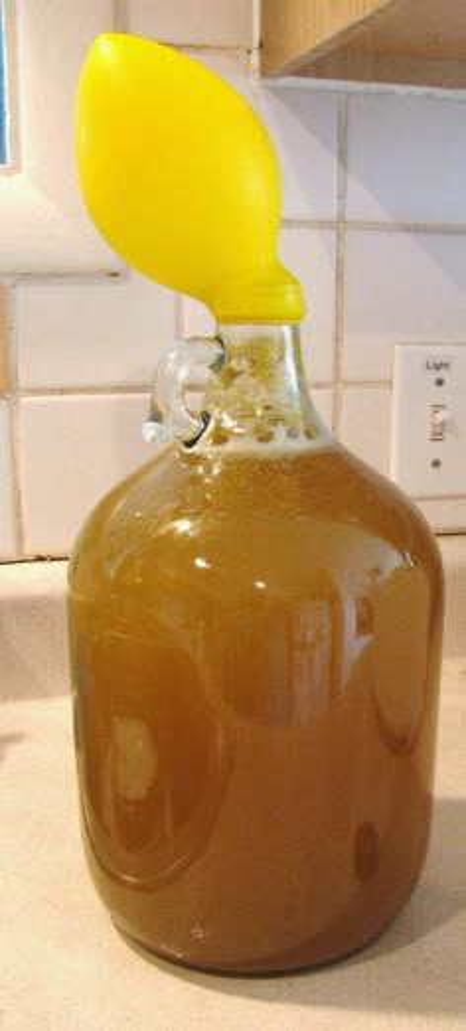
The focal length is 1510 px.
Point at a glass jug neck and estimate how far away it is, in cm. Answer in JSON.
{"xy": [261, 390], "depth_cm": 67.6}
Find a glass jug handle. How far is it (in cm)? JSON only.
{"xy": [182, 390], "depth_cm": 67.6}
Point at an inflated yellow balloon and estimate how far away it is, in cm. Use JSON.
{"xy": [182, 178], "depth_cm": 62.1}
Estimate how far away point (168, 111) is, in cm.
62.0
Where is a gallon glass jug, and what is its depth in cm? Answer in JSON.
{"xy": [253, 674], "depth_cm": 63.5}
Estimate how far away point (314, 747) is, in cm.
64.9
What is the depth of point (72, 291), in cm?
96.8
